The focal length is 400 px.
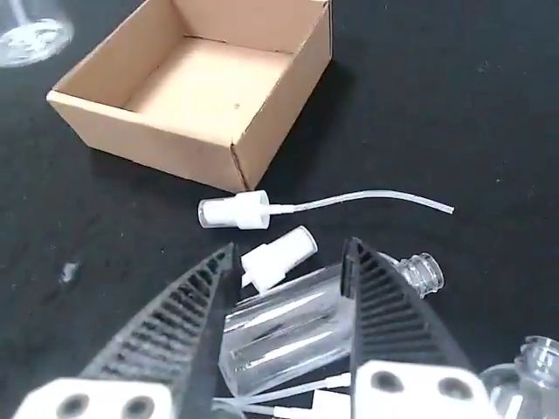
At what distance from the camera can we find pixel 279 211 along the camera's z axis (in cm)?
24.6

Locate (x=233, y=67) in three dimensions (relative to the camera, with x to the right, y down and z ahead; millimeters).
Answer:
(-35, -119, 344)

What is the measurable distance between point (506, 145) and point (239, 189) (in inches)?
6.81

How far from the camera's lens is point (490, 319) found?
19.6 cm

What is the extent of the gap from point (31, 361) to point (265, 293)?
0.14 metres

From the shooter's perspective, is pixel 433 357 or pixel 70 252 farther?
pixel 70 252

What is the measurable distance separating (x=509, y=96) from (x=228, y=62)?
22.2cm

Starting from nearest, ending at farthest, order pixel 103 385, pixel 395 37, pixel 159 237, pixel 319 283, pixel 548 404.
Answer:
pixel 103 385
pixel 548 404
pixel 319 283
pixel 159 237
pixel 395 37

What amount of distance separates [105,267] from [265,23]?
0.23m

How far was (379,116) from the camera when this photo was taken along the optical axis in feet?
0.94

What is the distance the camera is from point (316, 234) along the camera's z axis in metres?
0.24

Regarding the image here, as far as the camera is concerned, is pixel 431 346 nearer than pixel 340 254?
Yes

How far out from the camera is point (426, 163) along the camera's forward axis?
256 millimetres

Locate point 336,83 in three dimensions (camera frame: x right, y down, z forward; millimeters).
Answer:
(50, -96, 315)

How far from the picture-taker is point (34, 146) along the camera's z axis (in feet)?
1.10

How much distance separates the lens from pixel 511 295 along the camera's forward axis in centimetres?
20.1

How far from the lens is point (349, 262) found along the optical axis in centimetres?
12.3

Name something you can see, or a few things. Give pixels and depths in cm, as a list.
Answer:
- uncapped bottle (288,327): 20.0 cm
- long curved tube (234,212): 24.0 cm
